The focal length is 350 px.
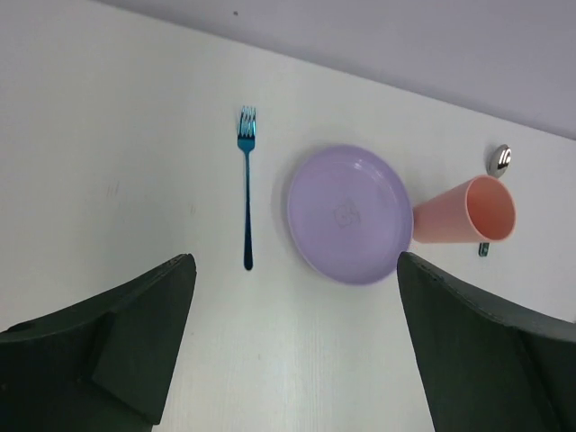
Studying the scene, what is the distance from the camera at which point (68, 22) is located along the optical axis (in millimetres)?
423

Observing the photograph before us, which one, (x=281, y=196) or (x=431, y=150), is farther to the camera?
(x=431, y=150)

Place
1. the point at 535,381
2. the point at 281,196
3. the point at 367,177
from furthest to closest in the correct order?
the point at 367,177, the point at 281,196, the point at 535,381

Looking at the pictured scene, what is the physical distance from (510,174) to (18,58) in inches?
30.43

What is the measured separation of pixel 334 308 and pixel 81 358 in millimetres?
424

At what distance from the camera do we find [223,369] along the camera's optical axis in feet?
1.34

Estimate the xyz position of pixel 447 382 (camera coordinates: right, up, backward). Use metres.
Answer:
(0.044, -0.047, -0.099)

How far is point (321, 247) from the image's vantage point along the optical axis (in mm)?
485

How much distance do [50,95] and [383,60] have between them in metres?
0.45

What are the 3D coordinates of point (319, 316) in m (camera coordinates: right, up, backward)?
(0.035, -0.132, -0.463)

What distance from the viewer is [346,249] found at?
0.50 m

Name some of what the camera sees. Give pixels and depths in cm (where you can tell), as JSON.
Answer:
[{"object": "spoon bowl", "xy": [499, 160], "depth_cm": 62.7}, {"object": "cup", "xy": [468, 212]}, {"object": "plate", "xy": [349, 214], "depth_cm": 51.0}, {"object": "fork", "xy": [247, 184], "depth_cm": 46.4}]

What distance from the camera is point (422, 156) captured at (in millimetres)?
583

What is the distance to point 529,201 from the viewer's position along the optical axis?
65.8 centimetres

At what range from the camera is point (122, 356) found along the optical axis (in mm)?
88

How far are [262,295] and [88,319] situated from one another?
372 mm

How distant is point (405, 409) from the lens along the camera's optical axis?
480 mm

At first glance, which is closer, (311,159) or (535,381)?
(535,381)
